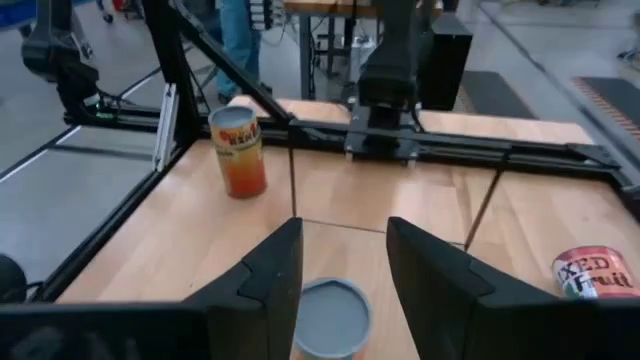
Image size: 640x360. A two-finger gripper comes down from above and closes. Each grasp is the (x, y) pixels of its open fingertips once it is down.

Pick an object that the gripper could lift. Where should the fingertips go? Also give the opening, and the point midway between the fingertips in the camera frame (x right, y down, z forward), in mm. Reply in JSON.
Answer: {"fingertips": [[205, 134], [266, 136]], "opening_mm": 85, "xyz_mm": [-114, -62, 447]}

